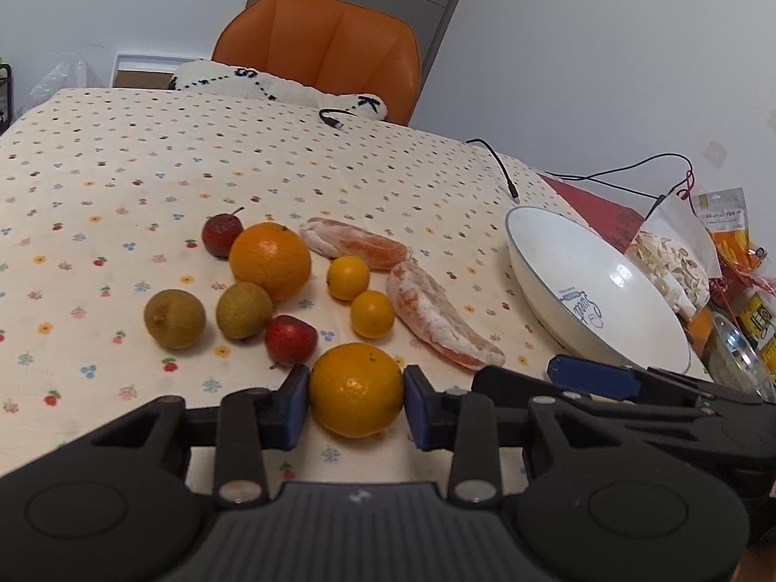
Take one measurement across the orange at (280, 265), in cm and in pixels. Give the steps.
Physical size ≈ 4.2 cm
Edges: (236, 238), (307, 281)
Size in the image = √((307 - 236)² + (281 - 238)²) = 83 px
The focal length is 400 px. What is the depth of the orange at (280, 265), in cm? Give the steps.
Distance = focal length × physical size / size in the image = 400 × 4.2 / 83 = 20.2 cm
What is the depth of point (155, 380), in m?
0.149
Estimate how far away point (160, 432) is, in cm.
7.7
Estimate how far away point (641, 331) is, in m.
0.300
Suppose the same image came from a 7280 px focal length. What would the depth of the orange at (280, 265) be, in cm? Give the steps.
Distance = focal length × physical size / size in the image = 7280 × 4.2 / 83 = 368.4 cm
